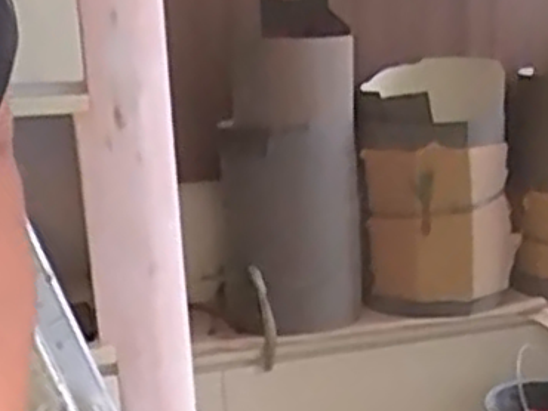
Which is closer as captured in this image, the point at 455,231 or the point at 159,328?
the point at 159,328

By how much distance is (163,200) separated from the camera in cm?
118.3

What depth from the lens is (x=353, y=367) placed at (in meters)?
1.89

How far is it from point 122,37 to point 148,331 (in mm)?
360

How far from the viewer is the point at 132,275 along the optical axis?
1.17 meters

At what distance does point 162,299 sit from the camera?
3.900ft

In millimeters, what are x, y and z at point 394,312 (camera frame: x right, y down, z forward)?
(255, 227, 1932)

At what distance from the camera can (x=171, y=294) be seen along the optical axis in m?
1.20

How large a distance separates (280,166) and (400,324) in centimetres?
42.2

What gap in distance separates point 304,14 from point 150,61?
0.87 metres

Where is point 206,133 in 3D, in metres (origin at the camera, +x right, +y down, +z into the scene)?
(-0.137, -0.147, 1.957)

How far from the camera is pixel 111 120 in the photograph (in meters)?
1.13

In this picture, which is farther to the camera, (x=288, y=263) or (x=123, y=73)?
(x=288, y=263)

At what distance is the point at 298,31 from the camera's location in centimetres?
194.5

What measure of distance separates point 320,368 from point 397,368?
0.570ft

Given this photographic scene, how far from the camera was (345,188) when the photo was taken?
6.352 ft

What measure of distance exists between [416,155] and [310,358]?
1.522 ft

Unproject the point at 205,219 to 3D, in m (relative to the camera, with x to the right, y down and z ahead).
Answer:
(-0.145, 0.031, 1.996)

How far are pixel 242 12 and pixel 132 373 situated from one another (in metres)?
1.07

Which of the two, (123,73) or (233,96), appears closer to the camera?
(123,73)

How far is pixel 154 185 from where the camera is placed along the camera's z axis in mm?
1172
